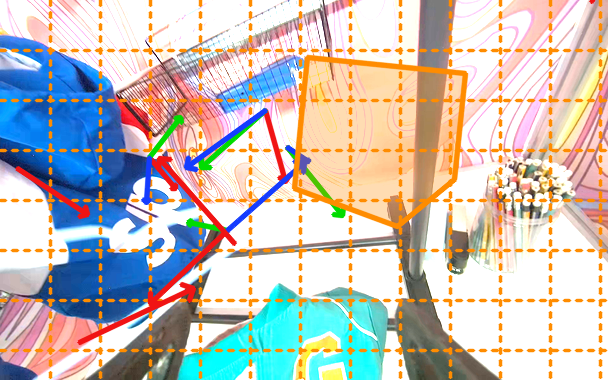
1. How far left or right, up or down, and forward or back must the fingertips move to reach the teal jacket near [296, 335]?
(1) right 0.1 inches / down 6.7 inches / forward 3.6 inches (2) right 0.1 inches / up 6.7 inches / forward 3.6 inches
1
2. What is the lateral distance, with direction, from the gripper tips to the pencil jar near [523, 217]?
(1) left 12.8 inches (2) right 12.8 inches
2
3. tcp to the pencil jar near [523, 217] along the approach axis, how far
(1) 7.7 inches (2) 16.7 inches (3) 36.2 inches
1
